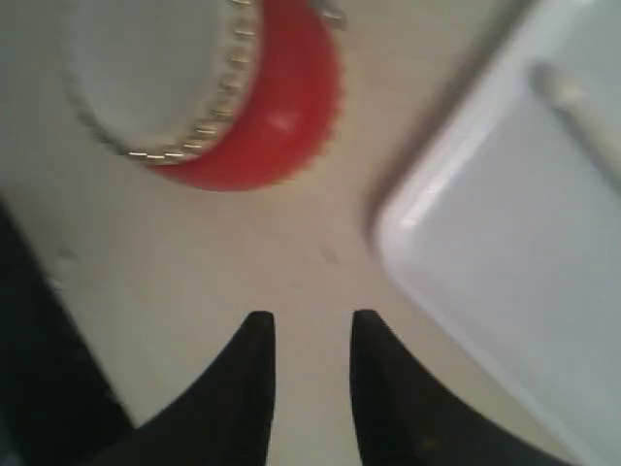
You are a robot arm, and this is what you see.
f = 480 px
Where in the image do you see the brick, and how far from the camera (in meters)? I can't answer that: there isn't a brick in the photo.
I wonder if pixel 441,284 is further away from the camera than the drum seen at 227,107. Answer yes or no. yes
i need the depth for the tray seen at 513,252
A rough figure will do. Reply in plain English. Roughly 0.24 m.
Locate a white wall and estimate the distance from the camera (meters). No white wall in view, so I can't say.
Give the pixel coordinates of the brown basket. I can't find the brown basket in this picture.
